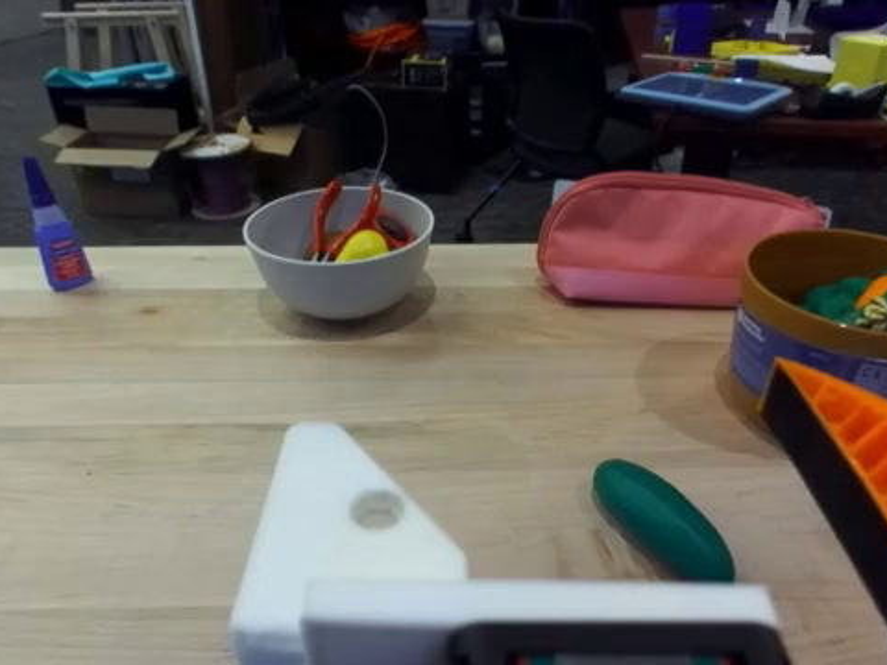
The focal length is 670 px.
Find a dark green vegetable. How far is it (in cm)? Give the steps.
Pixel: (655, 516)
Endpoints: (642, 549), (686, 500)
Apparent size = √((686 − 642)² + (549 − 500)²) = 66 px
Real size ≈ 3.3 cm
Distance = focal length × real size / apparent size = 670 × 3.3 / 66 = 33.5 cm
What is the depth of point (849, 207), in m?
2.96
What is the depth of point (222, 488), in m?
0.40
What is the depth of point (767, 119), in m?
1.42
